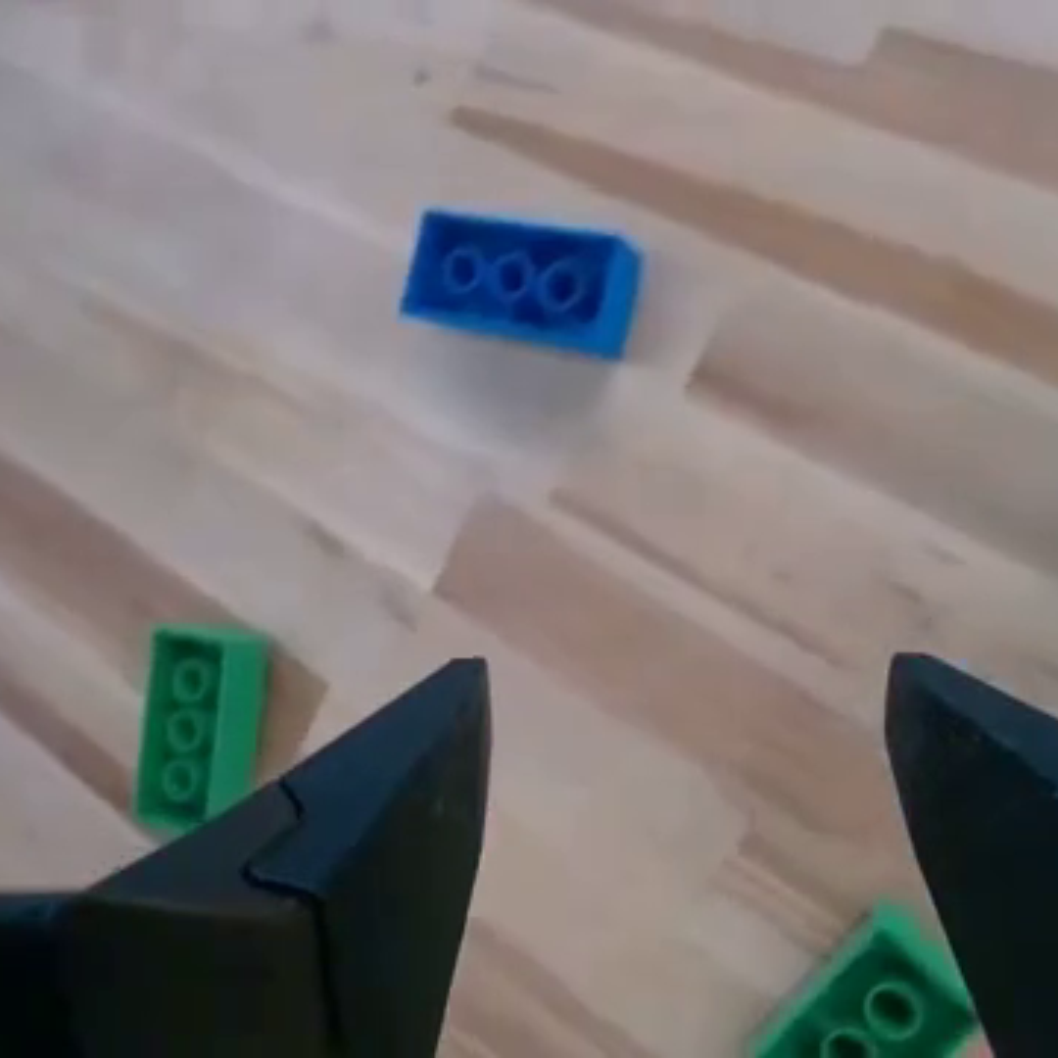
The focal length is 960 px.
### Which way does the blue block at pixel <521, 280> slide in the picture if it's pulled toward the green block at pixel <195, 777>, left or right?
left

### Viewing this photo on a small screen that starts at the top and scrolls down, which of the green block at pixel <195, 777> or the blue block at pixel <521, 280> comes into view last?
the green block

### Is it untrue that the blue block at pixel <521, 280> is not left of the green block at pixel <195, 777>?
no

